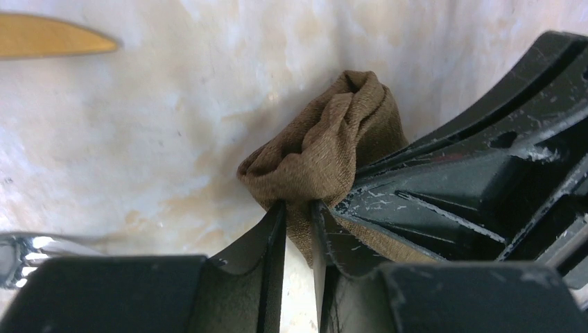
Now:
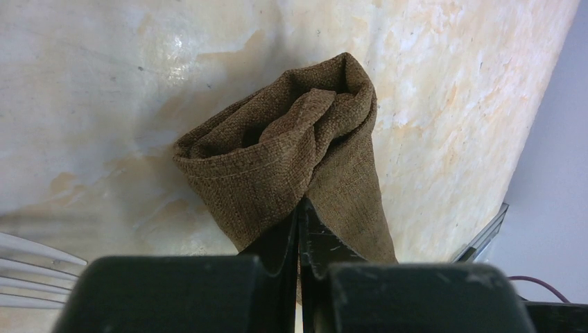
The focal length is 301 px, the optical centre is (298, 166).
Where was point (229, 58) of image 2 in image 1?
[247, 116]
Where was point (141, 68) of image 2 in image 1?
[179, 133]
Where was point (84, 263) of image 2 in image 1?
hidden
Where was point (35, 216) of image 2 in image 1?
[116, 239]
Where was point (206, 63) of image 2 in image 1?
[229, 123]
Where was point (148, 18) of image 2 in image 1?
[181, 99]
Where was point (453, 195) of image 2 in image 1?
hidden
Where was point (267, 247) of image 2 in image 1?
on the gripper
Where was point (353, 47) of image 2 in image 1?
hidden
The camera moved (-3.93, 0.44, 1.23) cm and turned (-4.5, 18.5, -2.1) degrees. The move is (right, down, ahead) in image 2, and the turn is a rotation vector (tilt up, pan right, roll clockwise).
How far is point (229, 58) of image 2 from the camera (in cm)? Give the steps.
Same point in image 1: (247, 116)
Lens distortion: small
Corrected for the turn = (247, 116) rotated by (4.5, -18.5, 2.1) degrees = (138, 80)
Disparity in x = 138 - 229 = -91 px
Pixels from centre = 138 - 298 = -160 px
Depth = (focal length * move right - pixels from centre * move ahead) / disparity = (301 * (-3.93) - (-160) * 1.23) / (-91) = (-1182.93 - (-196.8)) / (-91) = -986.13 / (-91) = 10.8 cm
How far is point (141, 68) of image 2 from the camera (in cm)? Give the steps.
Same point in image 1: (179, 133)
Lens distortion: small
Corrected for the turn = (179, 133) rotated by (4.5, -18.5, 2.1) degrees = (44, 91)
Disparity in x = 44 - 141 = -97 px
Pixels from centre = 44 - 298 = -254 px
Depth = (focal length * move right - pixels from centre * move ahead) / disparity = (301 * (-3.93) - (-254) * 1.23) / (-97) = (-1182.93 - (-312.42)) / (-97) = -870.51 / (-97) = 9.0 cm
